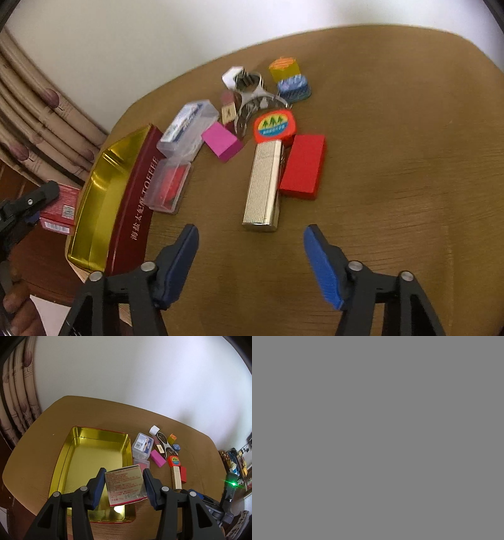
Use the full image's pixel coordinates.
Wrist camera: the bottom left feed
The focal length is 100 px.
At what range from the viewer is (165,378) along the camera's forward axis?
0.377m

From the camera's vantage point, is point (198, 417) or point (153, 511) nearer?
point (153, 511)

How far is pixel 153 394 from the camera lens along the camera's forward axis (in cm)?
46.0

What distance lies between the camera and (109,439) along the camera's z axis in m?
0.306

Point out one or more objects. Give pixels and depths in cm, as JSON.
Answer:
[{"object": "small red carton", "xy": [125, 485], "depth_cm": 10.2}, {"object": "open tin", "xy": [66, 452], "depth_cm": 22.5}]

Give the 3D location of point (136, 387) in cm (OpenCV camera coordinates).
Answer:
(6.4, -30.0, 44.0)

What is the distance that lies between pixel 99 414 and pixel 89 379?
8.77 inches

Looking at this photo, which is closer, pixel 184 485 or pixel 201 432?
pixel 184 485

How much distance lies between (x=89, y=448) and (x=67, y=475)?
0.109m

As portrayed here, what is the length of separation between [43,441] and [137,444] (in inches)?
13.40

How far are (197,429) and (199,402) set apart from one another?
0.796 ft

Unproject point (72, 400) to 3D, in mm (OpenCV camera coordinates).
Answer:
(-298, -250, 448)

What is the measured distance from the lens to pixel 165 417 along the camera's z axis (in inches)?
21.54

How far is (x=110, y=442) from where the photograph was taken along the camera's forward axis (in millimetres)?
312

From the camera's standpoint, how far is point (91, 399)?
49.5 centimetres

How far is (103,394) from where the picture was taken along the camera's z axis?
1.566ft

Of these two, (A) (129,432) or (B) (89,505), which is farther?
(A) (129,432)

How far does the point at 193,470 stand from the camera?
0.311 metres
